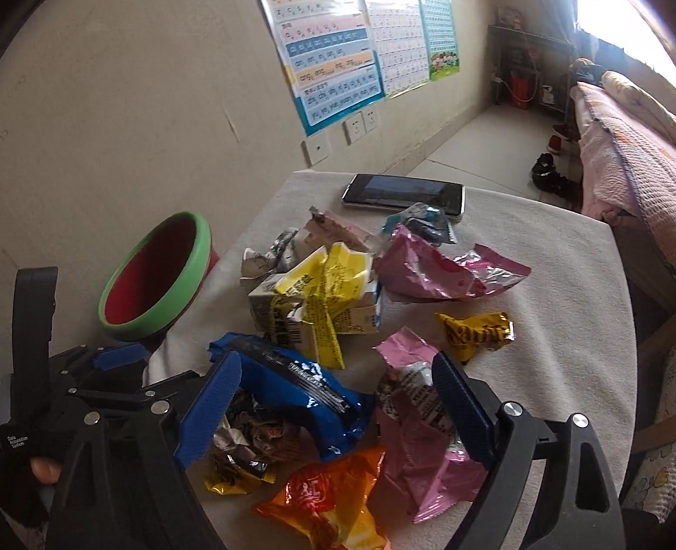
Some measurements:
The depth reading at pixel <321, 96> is 26.1 in.
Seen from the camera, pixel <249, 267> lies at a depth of 11.4 in.
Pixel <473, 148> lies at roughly 48.1 in from the camera.
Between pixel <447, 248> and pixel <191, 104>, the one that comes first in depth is pixel <447, 248>.
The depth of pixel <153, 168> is 17.4 in.
